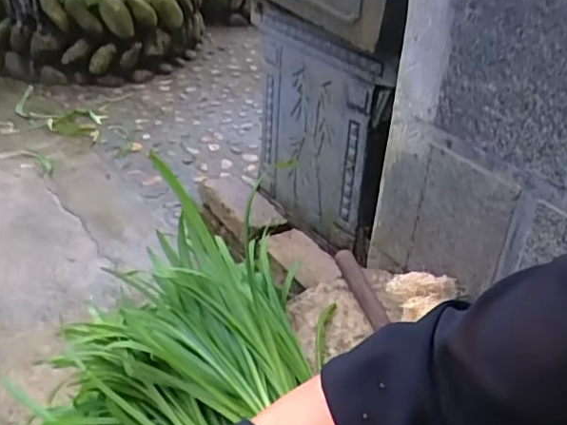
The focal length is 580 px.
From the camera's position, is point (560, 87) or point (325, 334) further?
point (325, 334)

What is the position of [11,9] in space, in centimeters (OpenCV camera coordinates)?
(-96.5, -72.4, 208.8)

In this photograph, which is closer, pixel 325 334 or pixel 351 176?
pixel 325 334

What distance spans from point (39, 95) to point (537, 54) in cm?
191.9

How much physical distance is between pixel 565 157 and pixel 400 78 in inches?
9.35

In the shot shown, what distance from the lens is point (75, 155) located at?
5.680 ft

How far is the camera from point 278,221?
3.791 feet

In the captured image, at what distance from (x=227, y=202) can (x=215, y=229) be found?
8.5 centimetres

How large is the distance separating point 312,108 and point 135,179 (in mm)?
661

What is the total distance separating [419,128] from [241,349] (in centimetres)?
35.8

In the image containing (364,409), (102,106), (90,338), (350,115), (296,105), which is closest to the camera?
(364,409)

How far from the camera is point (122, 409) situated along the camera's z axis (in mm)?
657

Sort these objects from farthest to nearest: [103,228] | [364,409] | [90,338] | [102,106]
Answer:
[102,106]
[103,228]
[90,338]
[364,409]

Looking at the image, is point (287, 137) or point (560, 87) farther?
point (287, 137)

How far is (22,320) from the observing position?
116.7 cm

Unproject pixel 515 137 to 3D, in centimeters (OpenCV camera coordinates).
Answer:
(25.8, -8.4, 64.5)

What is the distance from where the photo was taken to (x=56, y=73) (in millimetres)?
2152

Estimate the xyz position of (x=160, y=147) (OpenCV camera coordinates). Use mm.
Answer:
(-376, -198, 1790)

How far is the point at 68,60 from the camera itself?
2056mm

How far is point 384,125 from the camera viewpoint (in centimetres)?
102.2

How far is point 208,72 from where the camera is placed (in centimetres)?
254.2

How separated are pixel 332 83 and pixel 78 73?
1404 millimetres

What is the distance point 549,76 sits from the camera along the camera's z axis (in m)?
0.589
